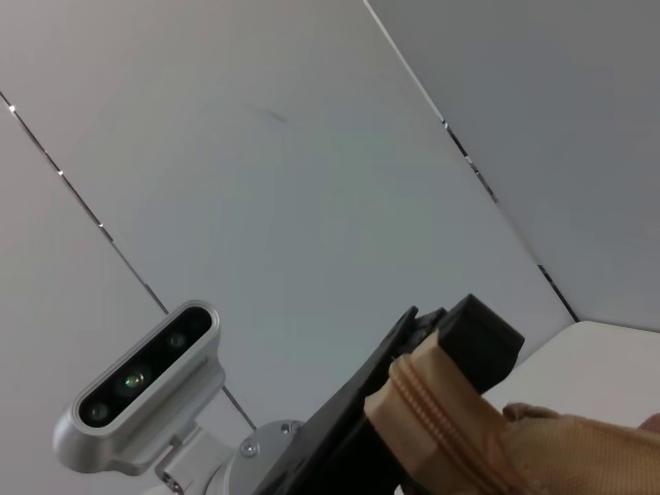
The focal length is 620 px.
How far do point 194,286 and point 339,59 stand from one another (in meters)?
0.330

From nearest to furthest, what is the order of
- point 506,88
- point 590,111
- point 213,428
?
point 590,111 < point 506,88 < point 213,428

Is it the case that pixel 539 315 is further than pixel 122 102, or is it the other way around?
pixel 539 315

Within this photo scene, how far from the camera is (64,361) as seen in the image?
27.78 inches

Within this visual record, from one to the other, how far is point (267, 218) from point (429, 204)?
0.690 feet

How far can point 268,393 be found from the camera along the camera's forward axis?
2.495ft

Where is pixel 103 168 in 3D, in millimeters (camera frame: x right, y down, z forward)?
(-265, -91, 714)

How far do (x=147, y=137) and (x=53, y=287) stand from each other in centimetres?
19.9

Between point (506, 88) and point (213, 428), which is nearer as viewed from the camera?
point (506, 88)

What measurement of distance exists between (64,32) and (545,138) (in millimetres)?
541

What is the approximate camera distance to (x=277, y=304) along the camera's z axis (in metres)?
0.761

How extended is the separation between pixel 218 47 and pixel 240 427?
1.489ft

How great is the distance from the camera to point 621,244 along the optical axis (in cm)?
67.4

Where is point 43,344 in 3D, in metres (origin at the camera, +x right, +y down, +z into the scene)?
(-0.325, 0.107, 0.700)

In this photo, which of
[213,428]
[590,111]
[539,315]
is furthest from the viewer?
[539,315]

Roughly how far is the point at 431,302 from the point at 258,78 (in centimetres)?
35.4

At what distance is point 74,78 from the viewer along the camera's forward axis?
2.319ft

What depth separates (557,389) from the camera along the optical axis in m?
0.705

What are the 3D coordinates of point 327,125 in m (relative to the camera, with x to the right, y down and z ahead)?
(-0.012, -0.153, 0.772)

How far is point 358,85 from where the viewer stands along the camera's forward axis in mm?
781

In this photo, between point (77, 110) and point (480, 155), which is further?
point (480, 155)

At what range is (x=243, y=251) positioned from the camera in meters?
0.751

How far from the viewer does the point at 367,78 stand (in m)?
0.784
